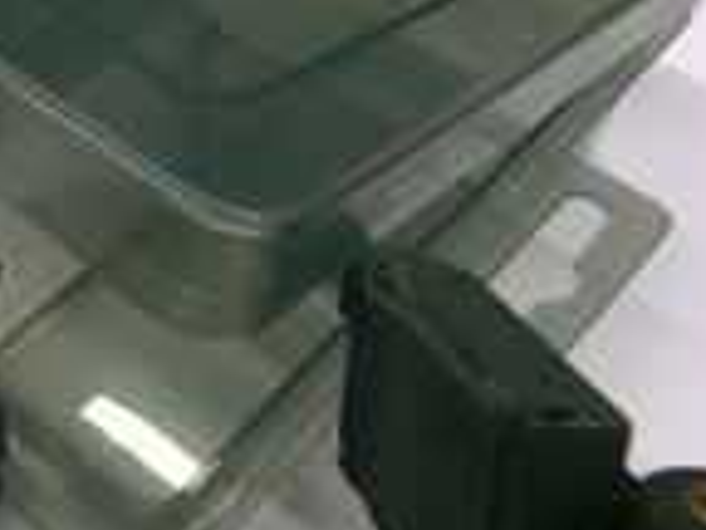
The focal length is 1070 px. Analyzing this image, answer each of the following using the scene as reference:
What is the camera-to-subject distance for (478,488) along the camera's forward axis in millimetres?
78

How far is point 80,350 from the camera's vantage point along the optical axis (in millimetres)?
166

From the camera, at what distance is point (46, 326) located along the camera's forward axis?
0.17 metres

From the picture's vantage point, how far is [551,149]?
0.485 ft

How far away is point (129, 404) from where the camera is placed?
0.531ft

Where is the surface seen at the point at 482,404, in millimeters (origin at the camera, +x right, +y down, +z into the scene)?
(8, 10, 78)

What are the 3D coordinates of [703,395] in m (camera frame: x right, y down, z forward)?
(0.053, 0.020, 0.186)

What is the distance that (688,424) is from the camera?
7.16 inches

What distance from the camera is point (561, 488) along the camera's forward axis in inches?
2.99

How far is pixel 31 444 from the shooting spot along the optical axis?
10.4 cm

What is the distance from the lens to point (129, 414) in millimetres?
161
